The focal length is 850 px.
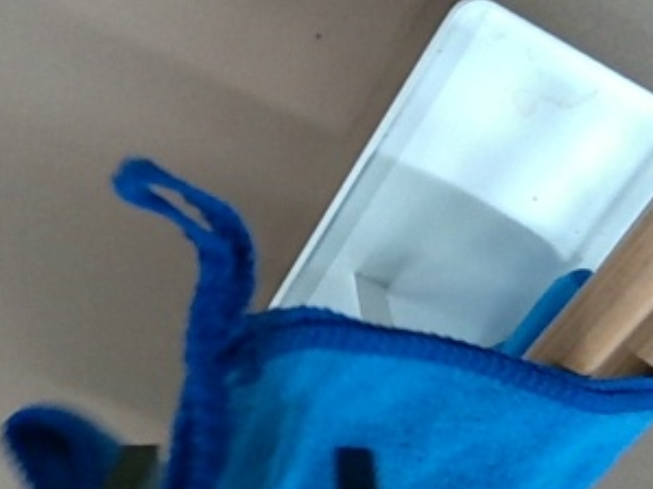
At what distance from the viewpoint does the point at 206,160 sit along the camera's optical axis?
323 millimetres

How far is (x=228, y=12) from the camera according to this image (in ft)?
0.98

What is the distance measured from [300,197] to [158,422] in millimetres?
126

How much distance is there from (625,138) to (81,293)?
22.3 centimetres

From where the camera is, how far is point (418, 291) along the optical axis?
35.0 cm

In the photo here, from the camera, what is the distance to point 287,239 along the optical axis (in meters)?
0.34

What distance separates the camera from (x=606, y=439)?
0.21 meters

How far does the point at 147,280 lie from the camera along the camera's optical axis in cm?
34.5

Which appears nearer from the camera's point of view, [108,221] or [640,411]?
[640,411]

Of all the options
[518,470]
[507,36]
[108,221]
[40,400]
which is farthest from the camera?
[40,400]

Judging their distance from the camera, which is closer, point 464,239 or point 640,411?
point 640,411

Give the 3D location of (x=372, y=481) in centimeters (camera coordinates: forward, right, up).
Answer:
(14.9, 0.8, -4.1)

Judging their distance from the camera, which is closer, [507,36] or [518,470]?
[518,470]

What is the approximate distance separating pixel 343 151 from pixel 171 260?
8.3 cm

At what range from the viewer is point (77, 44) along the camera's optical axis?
11.79 inches

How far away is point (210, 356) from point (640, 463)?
318 mm

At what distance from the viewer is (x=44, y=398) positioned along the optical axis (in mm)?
368

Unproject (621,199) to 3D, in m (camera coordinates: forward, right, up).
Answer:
(0.334, 0.115, 0.018)

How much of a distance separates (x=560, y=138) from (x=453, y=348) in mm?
166

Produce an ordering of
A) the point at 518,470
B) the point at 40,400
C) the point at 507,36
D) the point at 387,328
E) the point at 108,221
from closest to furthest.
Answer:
the point at 387,328 < the point at 518,470 < the point at 507,36 < the point at 108,221 < the point at 40,400

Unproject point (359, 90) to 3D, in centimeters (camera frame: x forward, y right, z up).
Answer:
(31.4, 1.2, 5.8)

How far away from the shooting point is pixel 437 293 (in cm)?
35.1

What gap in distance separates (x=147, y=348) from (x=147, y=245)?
49 millimetres
